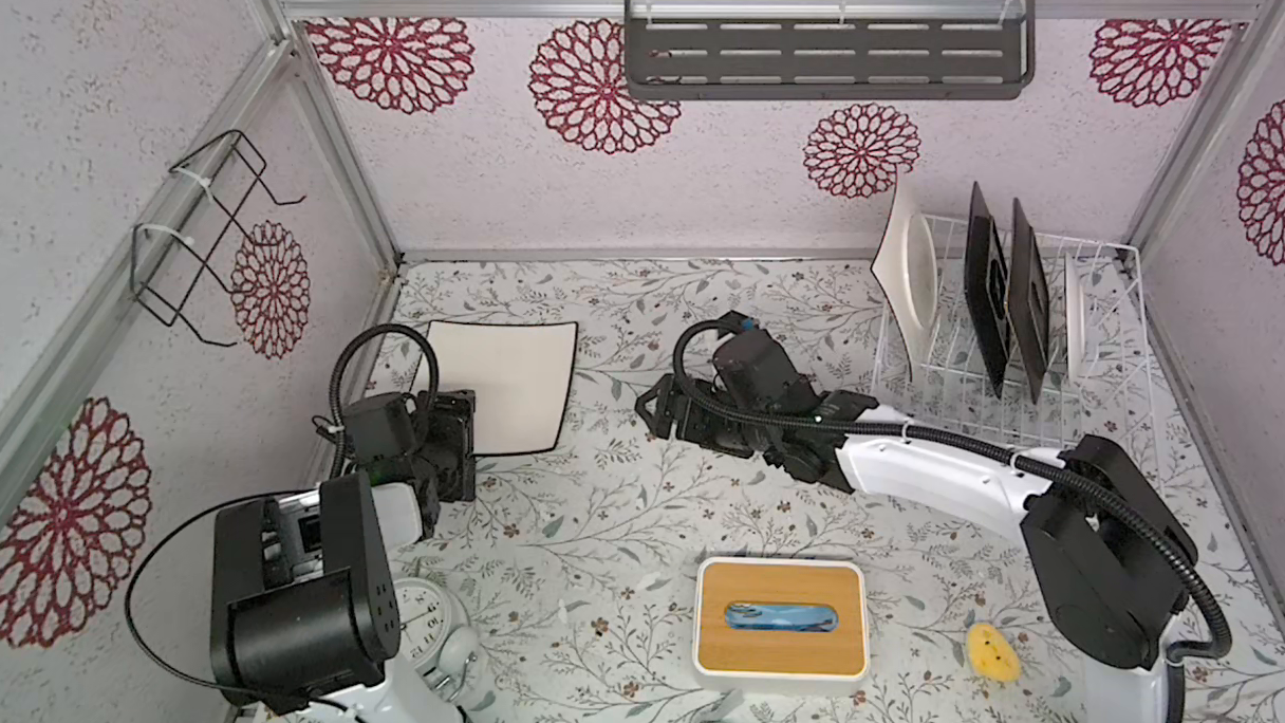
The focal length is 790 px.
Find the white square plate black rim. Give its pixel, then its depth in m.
(905, 263), 0.973 m
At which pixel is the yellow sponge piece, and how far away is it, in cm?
(986, 645), 83.9 cm
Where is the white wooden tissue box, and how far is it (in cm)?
(783, 619), 85.8 cm
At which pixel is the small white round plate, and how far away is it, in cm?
(1076, 300), 99.8 cm
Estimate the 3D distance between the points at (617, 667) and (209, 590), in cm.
46.2
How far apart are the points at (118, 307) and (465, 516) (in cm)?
42.6
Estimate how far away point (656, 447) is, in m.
1.016
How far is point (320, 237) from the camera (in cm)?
107.5
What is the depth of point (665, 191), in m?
1.196
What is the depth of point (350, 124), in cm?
108.5
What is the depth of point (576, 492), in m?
0.983
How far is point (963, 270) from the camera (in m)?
0.924
